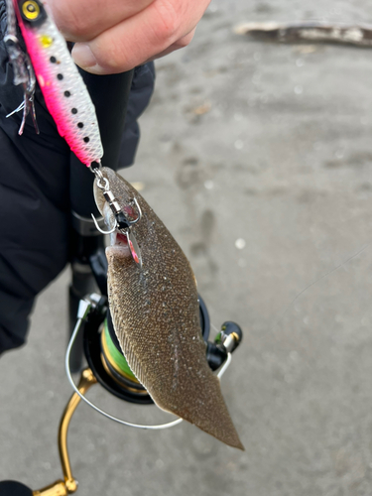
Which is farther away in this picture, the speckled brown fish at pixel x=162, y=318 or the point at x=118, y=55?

the speckled brown fish at pixel x=162, y=318

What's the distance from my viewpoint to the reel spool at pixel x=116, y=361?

27.6 centimetres

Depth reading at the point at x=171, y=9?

19.9 centimetres

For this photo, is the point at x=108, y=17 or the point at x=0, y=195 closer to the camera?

the point at x=108, y=17

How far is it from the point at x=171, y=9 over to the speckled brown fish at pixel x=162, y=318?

12.8 centimetres

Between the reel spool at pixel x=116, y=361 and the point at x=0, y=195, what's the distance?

10.4 centimetres

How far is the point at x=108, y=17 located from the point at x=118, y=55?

1.3 centimetres

